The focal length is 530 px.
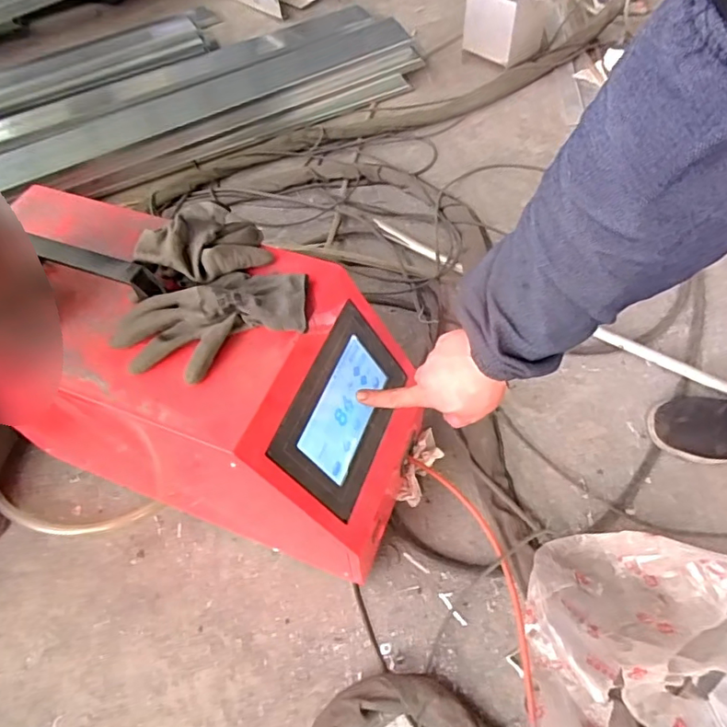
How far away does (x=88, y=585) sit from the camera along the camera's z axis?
0.78 metres

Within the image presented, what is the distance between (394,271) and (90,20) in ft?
5.05

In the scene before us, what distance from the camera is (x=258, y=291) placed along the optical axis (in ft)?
1.84

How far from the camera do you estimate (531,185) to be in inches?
47.09

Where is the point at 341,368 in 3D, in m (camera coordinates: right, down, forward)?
(-0.025, 0.006, 0.608)

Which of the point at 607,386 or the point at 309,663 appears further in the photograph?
the point at 607,386

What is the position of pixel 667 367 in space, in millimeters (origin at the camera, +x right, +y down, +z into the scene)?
(508, 7, 890)

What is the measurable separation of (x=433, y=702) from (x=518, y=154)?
111.4cm

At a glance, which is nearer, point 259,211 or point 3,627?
point 3,627

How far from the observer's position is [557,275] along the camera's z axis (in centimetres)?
37.5

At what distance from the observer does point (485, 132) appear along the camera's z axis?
4.237 ft

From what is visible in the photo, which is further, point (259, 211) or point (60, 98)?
point (60, 98)

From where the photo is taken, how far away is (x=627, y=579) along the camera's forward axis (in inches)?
28.16

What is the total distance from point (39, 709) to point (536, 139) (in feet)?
4.59

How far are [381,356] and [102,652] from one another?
55.5 cm

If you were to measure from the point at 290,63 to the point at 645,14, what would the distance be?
1.01 metres

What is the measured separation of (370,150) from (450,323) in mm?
528

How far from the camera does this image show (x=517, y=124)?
129.8cm

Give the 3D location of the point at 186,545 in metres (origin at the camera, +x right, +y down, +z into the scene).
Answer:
(-0.265, 0.272, 0.796)

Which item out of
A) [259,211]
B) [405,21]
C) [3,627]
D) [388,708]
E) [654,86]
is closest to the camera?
[654,86]

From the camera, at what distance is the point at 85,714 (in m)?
0.69

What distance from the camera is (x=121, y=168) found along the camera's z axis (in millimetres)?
1229

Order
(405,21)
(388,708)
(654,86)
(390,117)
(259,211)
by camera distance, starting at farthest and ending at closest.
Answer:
(405,21) → (390,117) → (259,211) → (388,708) → (654,86)
